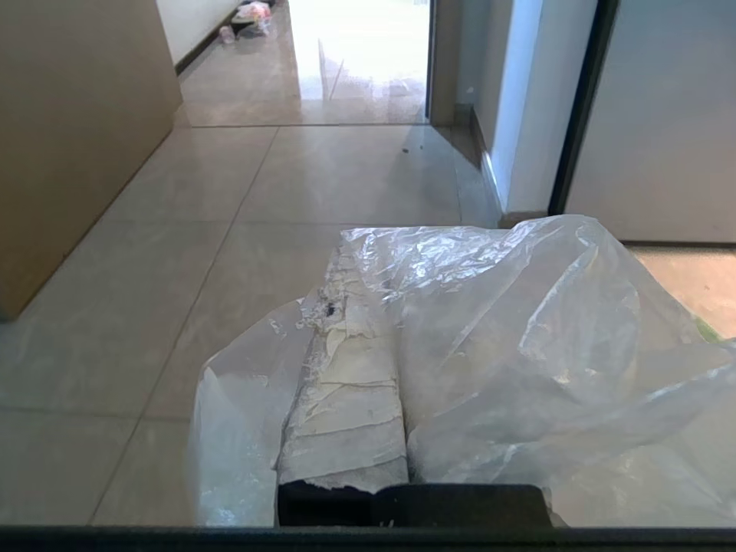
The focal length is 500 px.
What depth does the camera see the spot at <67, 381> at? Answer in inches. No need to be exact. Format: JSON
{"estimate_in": 37}
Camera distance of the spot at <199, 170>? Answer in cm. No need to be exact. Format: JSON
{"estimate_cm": 156}
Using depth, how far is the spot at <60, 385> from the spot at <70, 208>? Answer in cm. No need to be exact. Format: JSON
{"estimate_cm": 52}
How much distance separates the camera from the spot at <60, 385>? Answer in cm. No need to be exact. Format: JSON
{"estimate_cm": 92}
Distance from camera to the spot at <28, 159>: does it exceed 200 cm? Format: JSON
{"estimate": false}
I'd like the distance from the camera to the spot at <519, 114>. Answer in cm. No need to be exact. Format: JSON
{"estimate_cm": 109}
